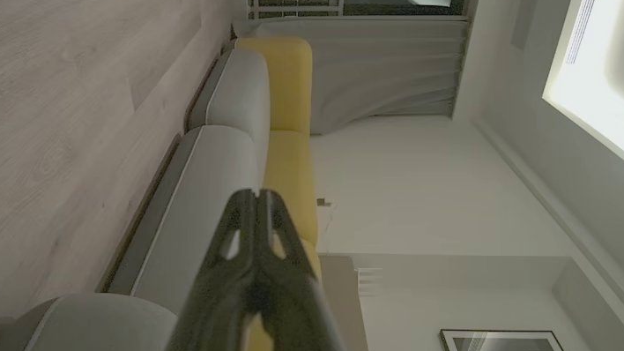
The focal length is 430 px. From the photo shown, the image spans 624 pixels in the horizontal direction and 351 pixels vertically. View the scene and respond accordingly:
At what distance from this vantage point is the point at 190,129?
202.9 centimetres

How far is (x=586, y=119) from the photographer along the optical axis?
3.111m

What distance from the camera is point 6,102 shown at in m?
0.709

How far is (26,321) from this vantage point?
2.164 ft

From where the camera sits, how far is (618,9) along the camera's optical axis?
3079mm

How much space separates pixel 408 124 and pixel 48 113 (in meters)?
3.810

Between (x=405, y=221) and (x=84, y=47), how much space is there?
7.959 ft

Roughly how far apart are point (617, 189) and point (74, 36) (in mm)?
3245

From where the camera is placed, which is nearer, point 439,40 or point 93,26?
point 93,26

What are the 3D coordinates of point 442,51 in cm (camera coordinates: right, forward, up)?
(120.7, 408.3, 116.2)

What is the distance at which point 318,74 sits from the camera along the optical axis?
3897mm

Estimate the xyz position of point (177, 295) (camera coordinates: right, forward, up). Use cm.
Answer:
(-33.3, 104.6, -29.6)

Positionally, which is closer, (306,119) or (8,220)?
(8,220)

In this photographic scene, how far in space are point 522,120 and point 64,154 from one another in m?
3.840

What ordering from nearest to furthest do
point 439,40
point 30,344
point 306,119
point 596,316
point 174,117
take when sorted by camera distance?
point 30,344
point 174,117
point 596,316
point 306,119
point 439,40

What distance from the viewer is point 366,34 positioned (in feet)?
12.804

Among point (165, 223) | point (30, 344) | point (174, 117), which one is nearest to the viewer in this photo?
point (30, 344)

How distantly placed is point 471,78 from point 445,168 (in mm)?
1178

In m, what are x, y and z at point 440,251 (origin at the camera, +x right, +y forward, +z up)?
(0.782, 2.784, -0.467)

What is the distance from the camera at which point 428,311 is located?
2.765 meters

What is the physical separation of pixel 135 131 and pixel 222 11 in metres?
2.105

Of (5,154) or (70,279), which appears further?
(70,279)

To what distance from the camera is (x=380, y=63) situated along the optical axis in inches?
156.66
